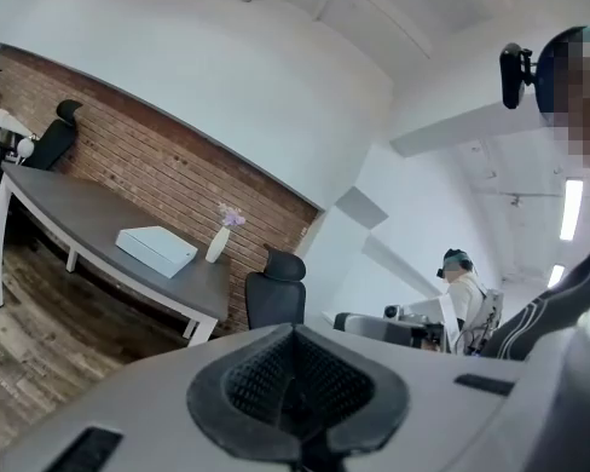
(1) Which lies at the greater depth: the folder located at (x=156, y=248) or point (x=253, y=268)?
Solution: The farther one is point (x=253, y=268).
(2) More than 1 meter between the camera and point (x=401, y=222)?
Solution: Yes
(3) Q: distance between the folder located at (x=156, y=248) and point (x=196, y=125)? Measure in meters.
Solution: roughly 0.917 meters
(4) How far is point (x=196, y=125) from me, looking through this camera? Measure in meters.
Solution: Roughly 1.009 meters.
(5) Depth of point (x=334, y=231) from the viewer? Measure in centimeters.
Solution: The camera is 134.0 centimeters from point (x=334, y=231).
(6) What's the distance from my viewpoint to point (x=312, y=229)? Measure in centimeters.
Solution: Its depth is about 141.9 centimeters.
